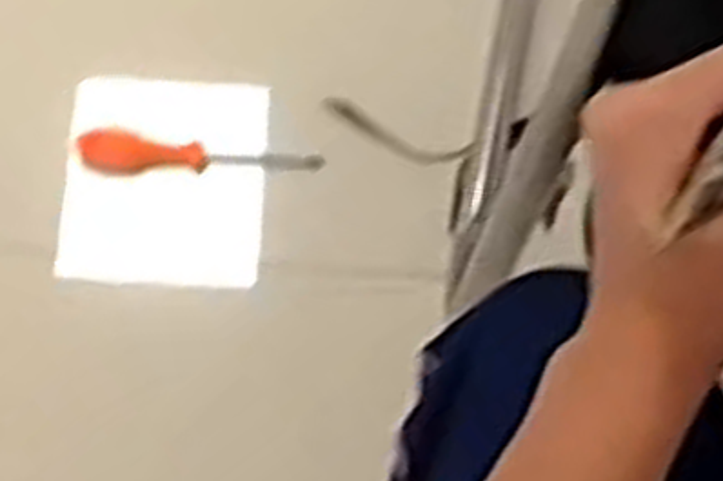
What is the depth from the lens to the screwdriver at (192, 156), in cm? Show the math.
Edges: (76, 158), (324, 158)
Actual size across the line of sight ≈ 20.9 cm
Apparent size = 324 - 76 = 248 px
Focal length ≈ 1450 px
Depth = focal length × actual size / apparent size = 1450 × 20.9 / 248 = 122.2 cm
